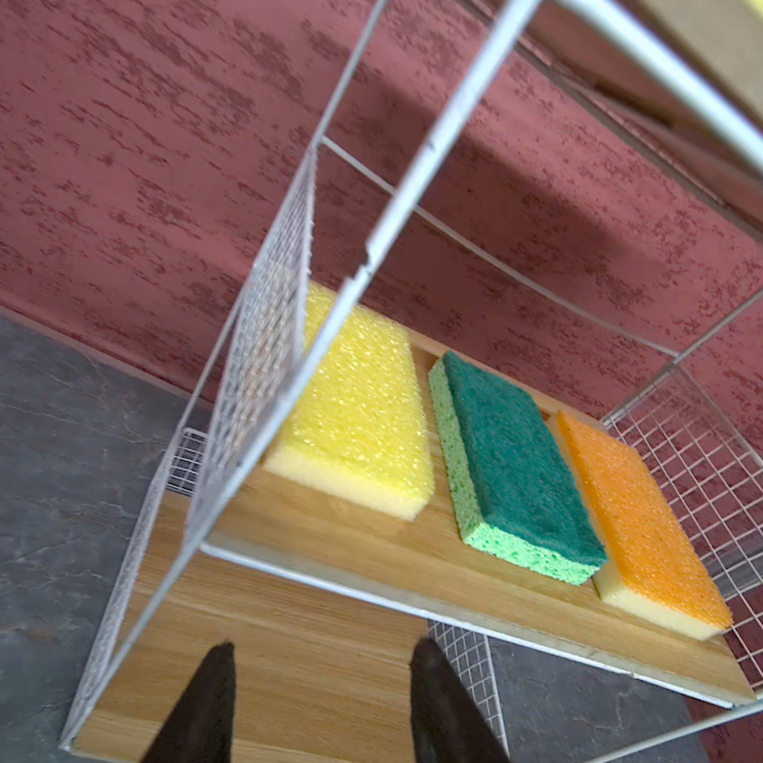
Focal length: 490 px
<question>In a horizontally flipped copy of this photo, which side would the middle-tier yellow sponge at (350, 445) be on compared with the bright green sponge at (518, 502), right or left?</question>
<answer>Right.</answer>
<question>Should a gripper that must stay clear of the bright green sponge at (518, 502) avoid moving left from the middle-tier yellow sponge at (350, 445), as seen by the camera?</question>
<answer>No.</answer>
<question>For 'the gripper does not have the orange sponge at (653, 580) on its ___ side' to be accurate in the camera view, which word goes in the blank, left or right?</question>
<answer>Left.</answer>
